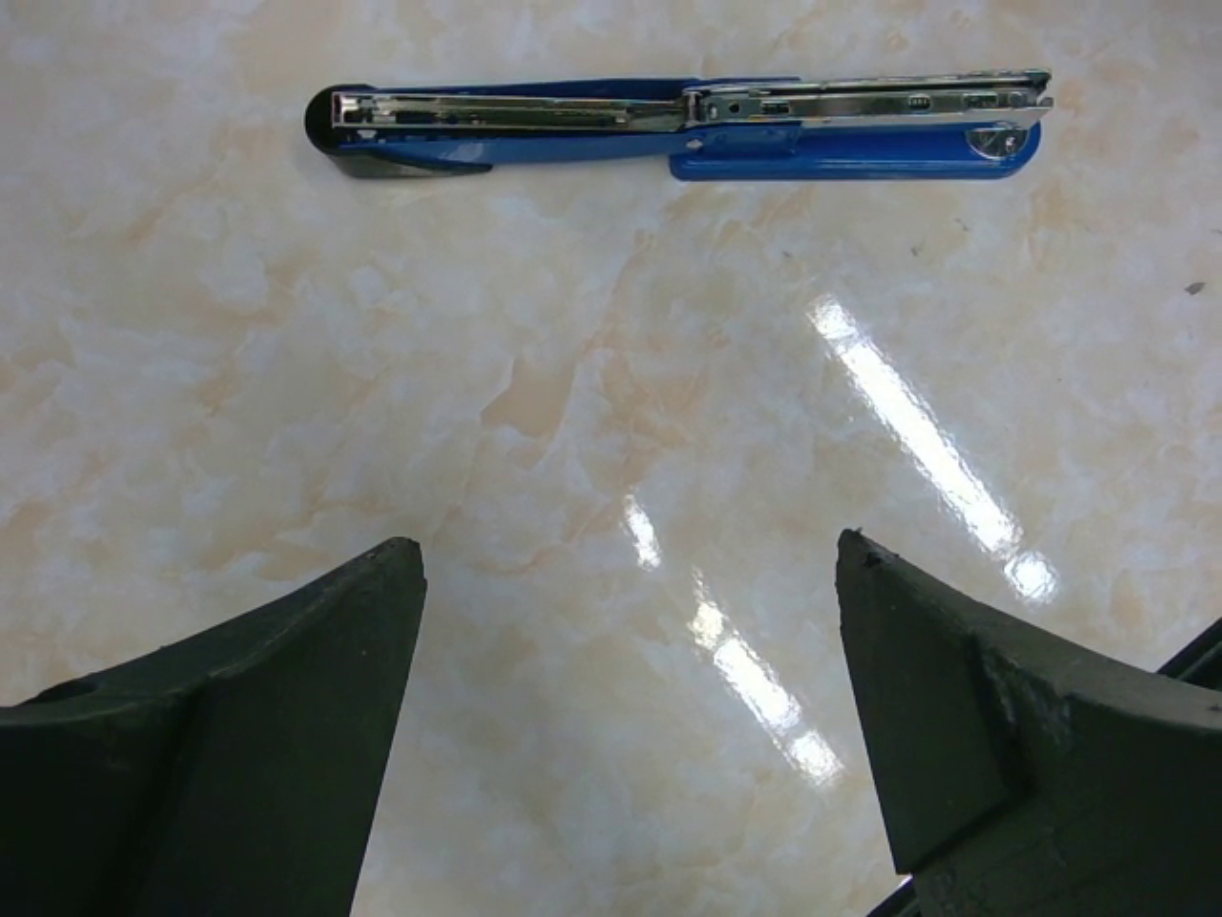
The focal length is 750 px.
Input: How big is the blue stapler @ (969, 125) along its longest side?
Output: 11.0 in
